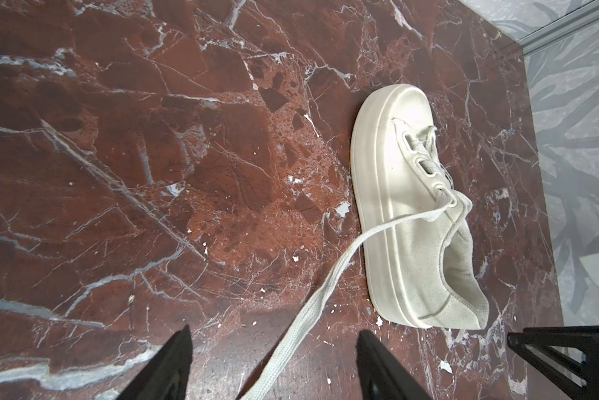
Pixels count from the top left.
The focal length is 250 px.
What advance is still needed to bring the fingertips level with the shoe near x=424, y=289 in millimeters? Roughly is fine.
111
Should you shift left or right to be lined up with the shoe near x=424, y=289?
right
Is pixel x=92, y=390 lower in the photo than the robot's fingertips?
yes
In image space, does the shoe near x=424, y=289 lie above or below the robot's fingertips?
above
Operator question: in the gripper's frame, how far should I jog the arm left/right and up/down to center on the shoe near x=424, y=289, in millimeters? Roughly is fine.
140 to the right; 86 down
